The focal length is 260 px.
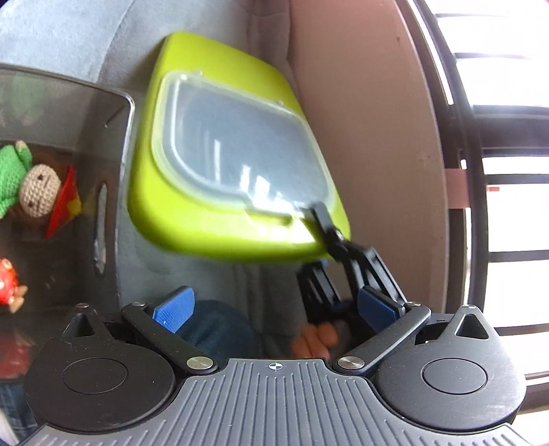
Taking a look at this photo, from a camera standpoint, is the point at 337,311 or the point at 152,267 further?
the point at 152,267

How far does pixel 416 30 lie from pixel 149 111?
0.521m

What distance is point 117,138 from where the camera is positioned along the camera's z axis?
6.68 inches

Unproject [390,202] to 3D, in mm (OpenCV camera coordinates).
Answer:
(188, -38, 385)

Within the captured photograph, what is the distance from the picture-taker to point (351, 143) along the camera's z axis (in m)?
0.418

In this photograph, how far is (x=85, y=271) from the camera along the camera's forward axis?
0.209 metres

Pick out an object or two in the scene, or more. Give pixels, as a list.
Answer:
- grey cloth (69, 27)
- green lidded box (237, 219)
- crocheted doll (31, 185)

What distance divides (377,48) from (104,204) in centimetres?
50.3

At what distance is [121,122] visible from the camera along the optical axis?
167 millimetres

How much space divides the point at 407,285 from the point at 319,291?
215 mm

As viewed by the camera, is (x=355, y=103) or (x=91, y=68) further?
(x=355, y=103)

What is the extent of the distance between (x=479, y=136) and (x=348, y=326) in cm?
40.2

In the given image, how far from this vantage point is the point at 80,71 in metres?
0.199

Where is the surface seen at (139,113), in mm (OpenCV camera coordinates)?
(-171, -143, 270)

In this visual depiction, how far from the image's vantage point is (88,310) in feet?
0.256

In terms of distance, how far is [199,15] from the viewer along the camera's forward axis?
336mm

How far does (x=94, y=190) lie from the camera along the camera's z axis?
0.194m

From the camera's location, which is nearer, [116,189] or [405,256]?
[116,189]
